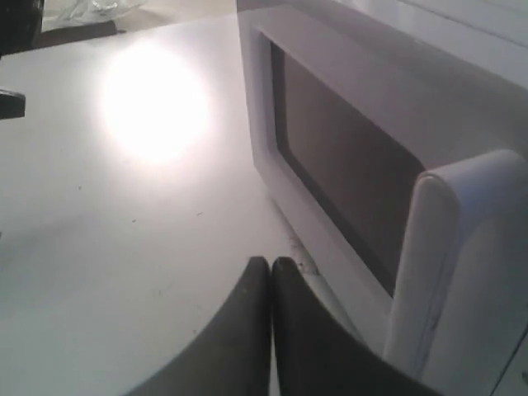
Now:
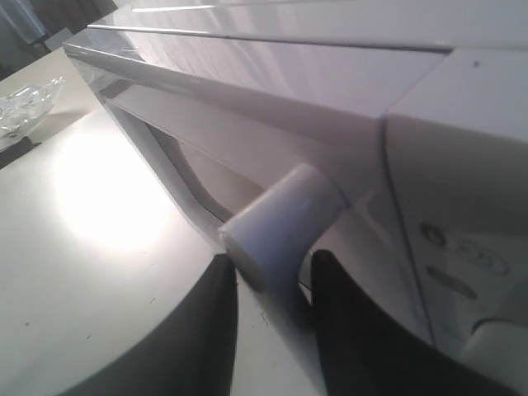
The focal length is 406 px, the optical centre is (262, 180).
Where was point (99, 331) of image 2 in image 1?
[130, 221]
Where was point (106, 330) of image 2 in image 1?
[137, 223]
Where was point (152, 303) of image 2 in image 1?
[181, 215]
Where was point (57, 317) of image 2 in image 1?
[93, 198]
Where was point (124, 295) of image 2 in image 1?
[157, 201]
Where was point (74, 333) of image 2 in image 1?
[107, 216]
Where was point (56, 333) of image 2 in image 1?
[90, 211]
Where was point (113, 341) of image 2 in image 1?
[141, 233]
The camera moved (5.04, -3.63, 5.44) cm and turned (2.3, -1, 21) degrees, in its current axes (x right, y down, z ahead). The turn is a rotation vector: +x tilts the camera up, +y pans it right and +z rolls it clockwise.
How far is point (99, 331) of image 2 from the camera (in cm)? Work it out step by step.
Match in image 1: (130, 221)
Lens distortion: small
Corrected for the turn = (130, 221) rotated by (-2.3, 1, -21) degrees = (163, 280)
Parallax in x = 163 - 99 = 64 px
Pixels from centre = 163 - 262 = -99 px
Depth = (focal length * move right - pixels from centre * move ahead) / parallax = (406 * 5.04 - (-99) * 5.44) / 64 = (2046.24 - (-538.56)) / 64 = 2584.8 / 64 = 40.4 cm
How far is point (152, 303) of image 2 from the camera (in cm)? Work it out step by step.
Match in image 1: (181, 215)
Lens distortion: small
Corrected for the turn = (181, 215) rotated by (-2.3, 1, -21) degrees = (209, 257)
Parallax in x = 209 - 152 = 57 px
Pixels from centre = 209 - 262 = -53 px
Depth = (focal length * move right - pixels from centre * move ahead) / parallax = (406 * 5.04 - (-53) * 5.44) / 57 = (2046.24 - (-288.32)) / 57 = 2334.56 / 57 = 41.0 cm
